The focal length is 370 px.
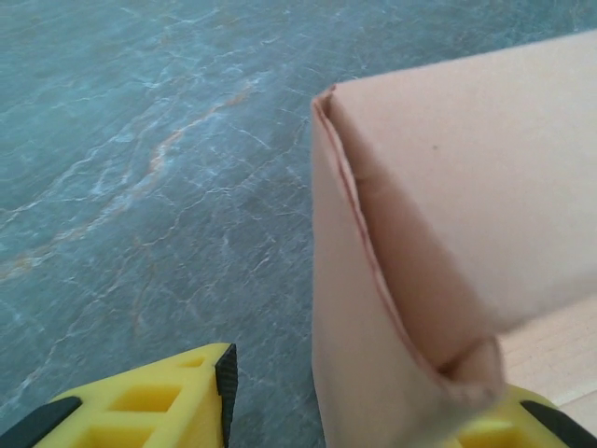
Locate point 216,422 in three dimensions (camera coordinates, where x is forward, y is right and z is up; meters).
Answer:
(0.076, -0.016, -0.041)

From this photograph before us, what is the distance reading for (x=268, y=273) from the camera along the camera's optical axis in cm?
14.7

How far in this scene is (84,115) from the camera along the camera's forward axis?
0.207 meters

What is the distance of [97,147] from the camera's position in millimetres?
191

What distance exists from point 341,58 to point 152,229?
0.164m

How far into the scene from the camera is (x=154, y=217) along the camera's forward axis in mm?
164

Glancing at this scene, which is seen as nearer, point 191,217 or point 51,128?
point 191,217

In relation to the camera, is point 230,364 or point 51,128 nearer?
point 230,364

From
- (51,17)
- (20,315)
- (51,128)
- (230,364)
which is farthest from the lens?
(51,17)

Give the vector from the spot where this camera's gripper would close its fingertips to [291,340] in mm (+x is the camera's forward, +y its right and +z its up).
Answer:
(38, -2, -7)

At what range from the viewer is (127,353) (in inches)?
5.08

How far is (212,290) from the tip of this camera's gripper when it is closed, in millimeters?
60

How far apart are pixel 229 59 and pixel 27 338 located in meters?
0.192

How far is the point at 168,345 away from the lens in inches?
5.13

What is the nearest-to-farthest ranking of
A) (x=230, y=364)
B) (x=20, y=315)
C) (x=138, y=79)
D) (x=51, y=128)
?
(x=230, y=364) < (x=20, y=315) < (x=51, y=128) < (x=138, y=79)

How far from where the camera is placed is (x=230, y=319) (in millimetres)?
136

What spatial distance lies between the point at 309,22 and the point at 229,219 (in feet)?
0.601

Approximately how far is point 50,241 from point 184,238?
58mm

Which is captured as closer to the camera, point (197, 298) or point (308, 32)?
point (197, 298)

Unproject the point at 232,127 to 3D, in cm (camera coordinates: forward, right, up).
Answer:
(19.9, -3.3, 5.3)

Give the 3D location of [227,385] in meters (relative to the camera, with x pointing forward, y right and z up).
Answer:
(0.086, -0.016, -0.038)

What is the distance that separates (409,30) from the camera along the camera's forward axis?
25.8cm

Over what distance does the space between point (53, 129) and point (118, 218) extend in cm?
8.2

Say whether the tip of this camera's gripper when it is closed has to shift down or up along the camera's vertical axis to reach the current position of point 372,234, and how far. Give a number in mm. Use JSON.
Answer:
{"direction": "up", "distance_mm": 33}

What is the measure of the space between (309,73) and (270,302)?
0.154 meters

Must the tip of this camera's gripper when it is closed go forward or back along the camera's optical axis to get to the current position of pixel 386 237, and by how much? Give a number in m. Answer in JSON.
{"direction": "back", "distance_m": 0.041}

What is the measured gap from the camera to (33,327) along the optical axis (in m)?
0.135
